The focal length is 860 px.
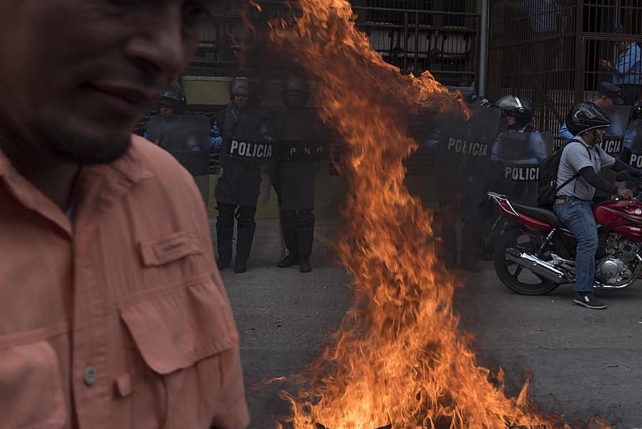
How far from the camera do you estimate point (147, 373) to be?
130 centimetres

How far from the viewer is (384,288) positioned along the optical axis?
4654mm

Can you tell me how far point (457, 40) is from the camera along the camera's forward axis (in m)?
12.8

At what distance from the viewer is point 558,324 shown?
23.4 feet

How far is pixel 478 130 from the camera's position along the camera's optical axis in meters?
9.00

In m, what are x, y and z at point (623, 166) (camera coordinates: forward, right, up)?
(8.24, 2.99, 0.47)

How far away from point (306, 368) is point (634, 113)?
5.88 meters

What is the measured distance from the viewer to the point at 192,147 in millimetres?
9097

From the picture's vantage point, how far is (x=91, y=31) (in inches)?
41.9

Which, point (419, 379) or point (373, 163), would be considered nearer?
point (419, 379)

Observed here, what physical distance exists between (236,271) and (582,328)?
3.70 meters

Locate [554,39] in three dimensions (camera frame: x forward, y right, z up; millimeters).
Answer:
(10921, 3066, 2299)

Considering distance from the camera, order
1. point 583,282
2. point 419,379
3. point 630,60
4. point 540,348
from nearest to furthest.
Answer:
point 419,379, point 540,348, point 583,282, point 630,60

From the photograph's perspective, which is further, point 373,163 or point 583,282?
point 583,282

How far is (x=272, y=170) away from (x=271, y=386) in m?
3.98

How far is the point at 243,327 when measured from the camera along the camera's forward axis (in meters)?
7.06

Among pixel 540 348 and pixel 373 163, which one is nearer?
pixel 373 163

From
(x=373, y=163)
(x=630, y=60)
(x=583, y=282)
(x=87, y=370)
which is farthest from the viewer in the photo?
(x=630, y=60)

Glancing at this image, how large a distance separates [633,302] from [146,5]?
299 inches

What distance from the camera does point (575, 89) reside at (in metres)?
10.5

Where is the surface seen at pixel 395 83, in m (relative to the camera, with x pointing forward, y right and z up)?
(6.25, 0.54, 0.96)

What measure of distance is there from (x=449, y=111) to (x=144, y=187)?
800cm

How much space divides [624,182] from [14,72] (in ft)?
28.7
